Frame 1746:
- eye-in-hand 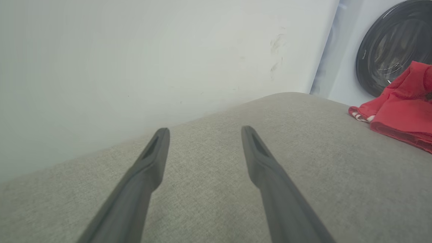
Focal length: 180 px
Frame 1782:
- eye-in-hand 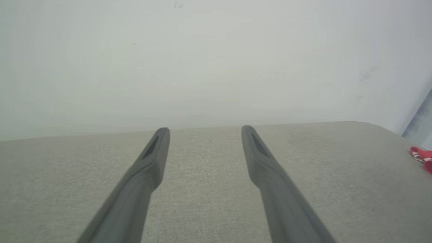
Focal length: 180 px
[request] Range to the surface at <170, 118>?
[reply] 56 cm
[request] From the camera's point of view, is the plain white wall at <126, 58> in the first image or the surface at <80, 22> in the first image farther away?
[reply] The plain white wall at <126, 58> in the first image
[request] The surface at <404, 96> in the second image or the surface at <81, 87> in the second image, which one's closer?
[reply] The surface at <81, 87> in the second image
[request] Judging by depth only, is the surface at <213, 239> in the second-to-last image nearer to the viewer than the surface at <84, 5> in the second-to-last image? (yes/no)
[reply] Yes
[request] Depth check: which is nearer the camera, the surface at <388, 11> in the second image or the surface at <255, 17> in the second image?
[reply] The surface at <255, 17> in the second image
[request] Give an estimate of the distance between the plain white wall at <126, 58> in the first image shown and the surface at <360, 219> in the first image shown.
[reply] 41 cm
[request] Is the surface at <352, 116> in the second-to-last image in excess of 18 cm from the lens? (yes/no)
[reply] Yes
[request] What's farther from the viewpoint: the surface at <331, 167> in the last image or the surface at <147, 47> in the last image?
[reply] The surface at <147, 47> in the last image
